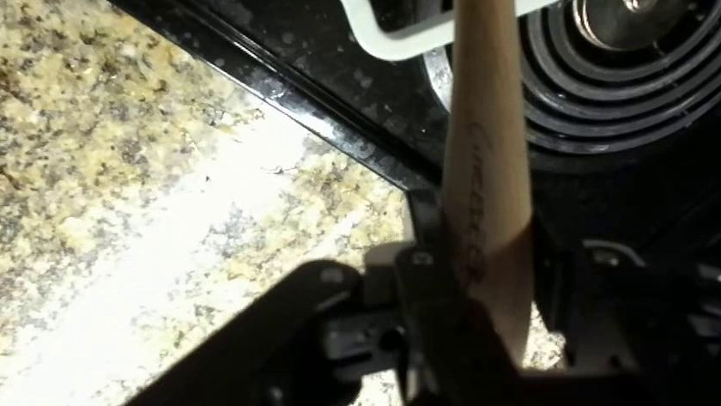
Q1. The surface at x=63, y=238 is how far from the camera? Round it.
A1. 42 centimetres

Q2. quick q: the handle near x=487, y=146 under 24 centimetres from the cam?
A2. Yes

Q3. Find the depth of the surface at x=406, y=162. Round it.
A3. 36 centimetres

